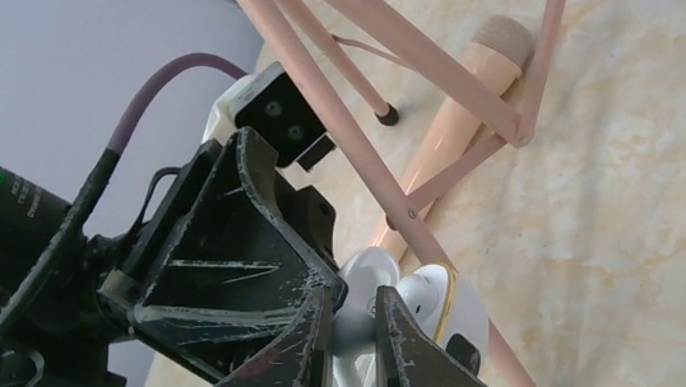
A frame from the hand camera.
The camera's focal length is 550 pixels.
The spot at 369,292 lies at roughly 0.164 m from the camera.
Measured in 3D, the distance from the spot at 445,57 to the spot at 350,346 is 0.220 m.
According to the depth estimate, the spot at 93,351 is 0.304 m from the camera.
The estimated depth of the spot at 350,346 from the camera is 0.143 m.
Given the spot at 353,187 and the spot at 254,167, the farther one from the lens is the spot at 353,187.
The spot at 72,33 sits 0.802 m from the camera.
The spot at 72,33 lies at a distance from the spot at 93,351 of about 0.635 m.
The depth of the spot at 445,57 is 0.319 m.
